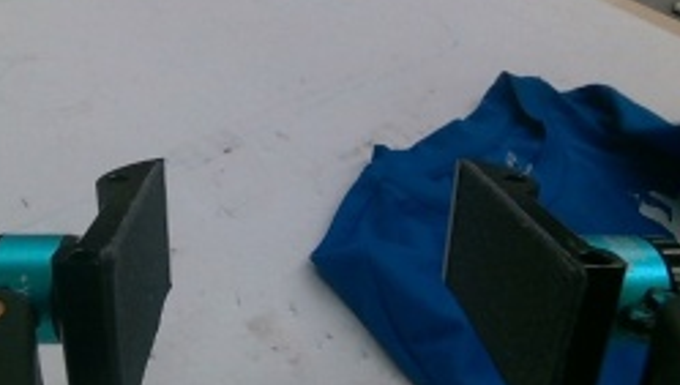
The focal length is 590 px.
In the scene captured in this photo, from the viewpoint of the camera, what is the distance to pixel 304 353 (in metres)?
0.210

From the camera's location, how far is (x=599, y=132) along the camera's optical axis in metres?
0.368

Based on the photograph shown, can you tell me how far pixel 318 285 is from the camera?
235 millimetres

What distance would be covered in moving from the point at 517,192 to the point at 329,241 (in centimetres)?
15.3

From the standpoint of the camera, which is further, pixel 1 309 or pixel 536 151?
pixel 536 151

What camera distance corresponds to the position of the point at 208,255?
9.13 inches

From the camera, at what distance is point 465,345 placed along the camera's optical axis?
215 mm

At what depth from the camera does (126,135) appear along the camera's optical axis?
27.3 centimetres

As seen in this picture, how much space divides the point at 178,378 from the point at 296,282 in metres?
0.062

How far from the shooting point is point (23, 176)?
23.8 cm

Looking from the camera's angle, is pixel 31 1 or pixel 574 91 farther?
pixel 574 91

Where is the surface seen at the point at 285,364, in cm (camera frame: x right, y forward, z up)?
(-1.9, 20.4, -6.0)

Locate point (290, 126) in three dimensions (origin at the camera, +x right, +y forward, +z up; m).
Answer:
(-0.026, 0.309, 0.034)

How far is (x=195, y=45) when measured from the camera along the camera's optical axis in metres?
0.349

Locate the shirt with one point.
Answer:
[550,192]

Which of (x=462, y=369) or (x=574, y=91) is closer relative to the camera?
(x=462, y=369)

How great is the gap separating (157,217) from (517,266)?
0.191 ft

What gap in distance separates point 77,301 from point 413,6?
42.6cm
